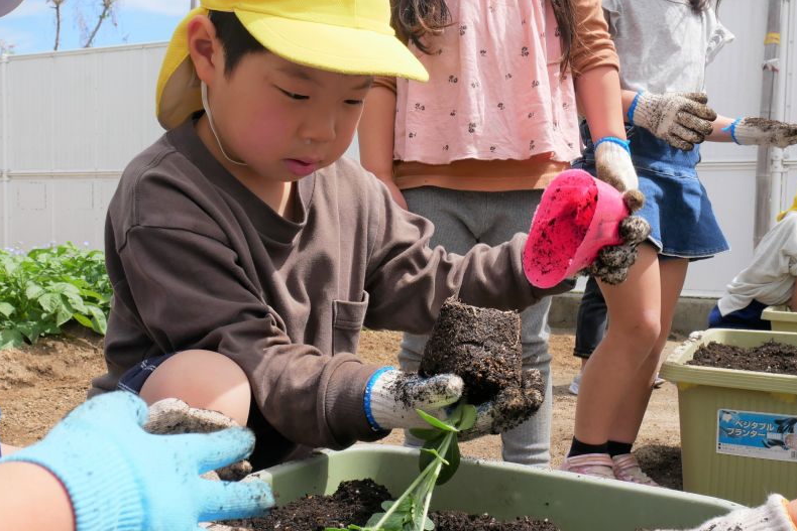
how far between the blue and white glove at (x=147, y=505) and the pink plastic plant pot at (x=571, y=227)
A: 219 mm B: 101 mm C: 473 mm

C

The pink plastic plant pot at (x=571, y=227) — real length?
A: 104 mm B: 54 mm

A

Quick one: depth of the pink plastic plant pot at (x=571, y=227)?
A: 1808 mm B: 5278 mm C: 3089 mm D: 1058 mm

D

